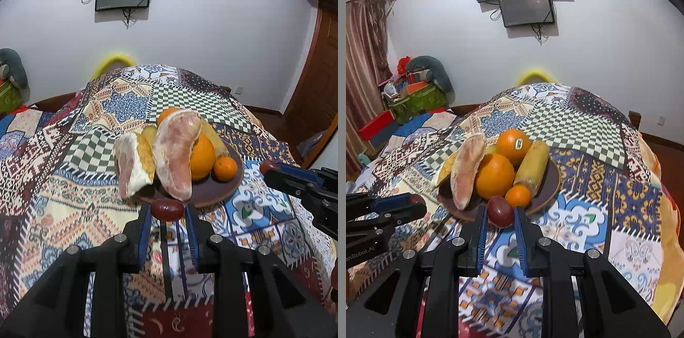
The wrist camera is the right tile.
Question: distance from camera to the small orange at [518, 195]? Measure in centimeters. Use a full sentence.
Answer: The small orange at [518, 195] is at a depth of 19.1 cm.

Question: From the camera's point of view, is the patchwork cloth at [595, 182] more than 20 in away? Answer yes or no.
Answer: no

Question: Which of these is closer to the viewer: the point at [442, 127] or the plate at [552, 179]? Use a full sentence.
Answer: The nearer to the camera, of the point at [442, 127] and the plate at [552, 179], is the plate at [552, 179].

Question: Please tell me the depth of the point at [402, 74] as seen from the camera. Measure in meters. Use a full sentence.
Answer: The z-distance from the camera to the point at [402, 74] is 1.319 m.

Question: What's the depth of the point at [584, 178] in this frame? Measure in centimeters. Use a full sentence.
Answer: Looking through the camera, the point at [584, 178] is about 24.4 cm away.

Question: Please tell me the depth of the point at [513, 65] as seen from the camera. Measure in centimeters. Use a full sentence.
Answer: The point at [513, 65] is at a depth of 118.9 cm.

